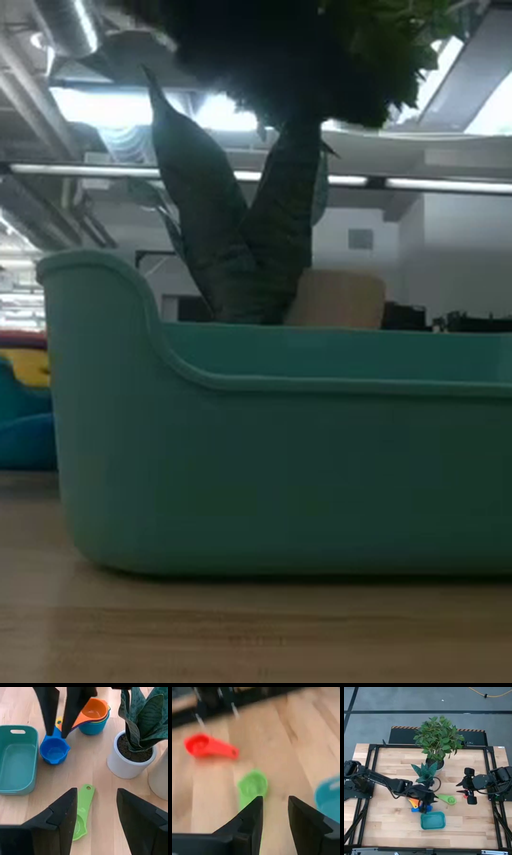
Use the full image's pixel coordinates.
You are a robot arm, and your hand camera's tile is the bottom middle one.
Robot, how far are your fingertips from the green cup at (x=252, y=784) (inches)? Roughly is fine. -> approx. 7 in
